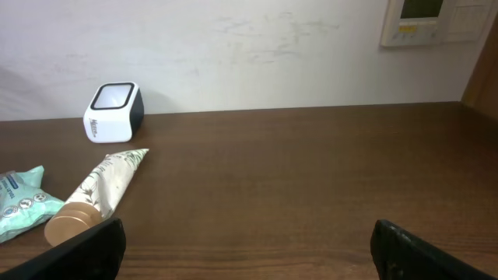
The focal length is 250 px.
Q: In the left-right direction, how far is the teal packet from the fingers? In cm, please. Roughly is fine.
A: Left: 26 centimetres
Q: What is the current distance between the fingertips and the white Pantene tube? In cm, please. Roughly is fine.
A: 28 centimetres
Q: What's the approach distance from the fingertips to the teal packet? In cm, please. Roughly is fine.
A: 17 centimetres
